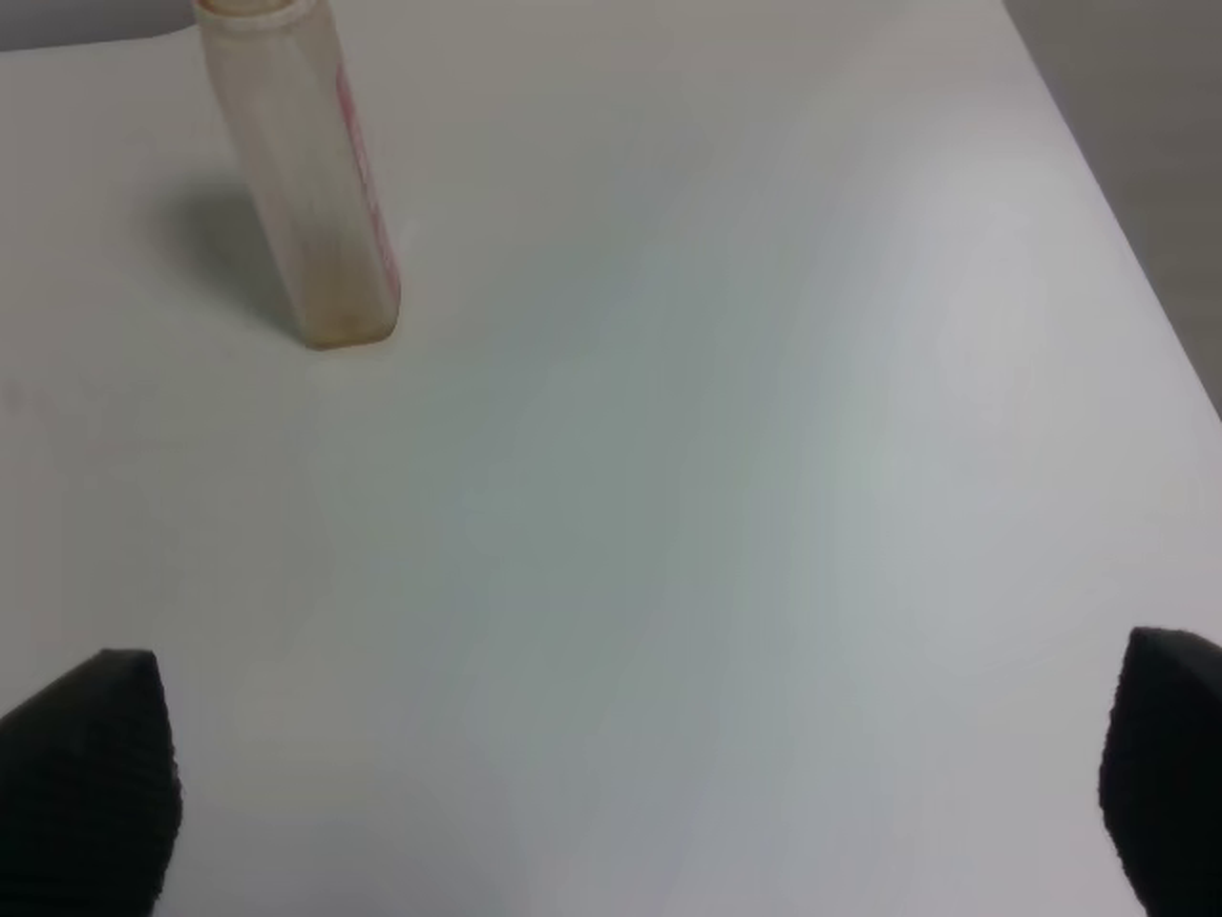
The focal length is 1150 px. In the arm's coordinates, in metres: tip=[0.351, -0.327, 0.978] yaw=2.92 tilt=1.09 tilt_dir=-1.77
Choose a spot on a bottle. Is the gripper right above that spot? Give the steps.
Bottle: at (306, 172)
Going straight down, the gripper lands: below the picture
Error right in the picture ~ -0.110 m
Error up in the picture ~ 0.276 m
Picture right, in the arm's axes = (cos(yaw), sin(yaw)) = (cos(2.92), sin(2.92)) = (-0.976, 0.220)
Picture up, in the arm's axes = (-sin(yaw), cos(yaw)) = (-0.220, -0.976)
Move = error right * picture right + error up * picture up = -0.110 * (-0.976, 0.220) + 0.276 * (-0.220, -0.976) = (0.047, -0.294) m
Target = tip + move = (0.351, -0.327) + (0.047, -0.294) = (0.398, -0.621) m
Distance to move = sqrt(0.047**2 + (-0.294)**2) = 0.298 m
Lined up (within 0.02 m)? 0.298 >= 0.02, so no
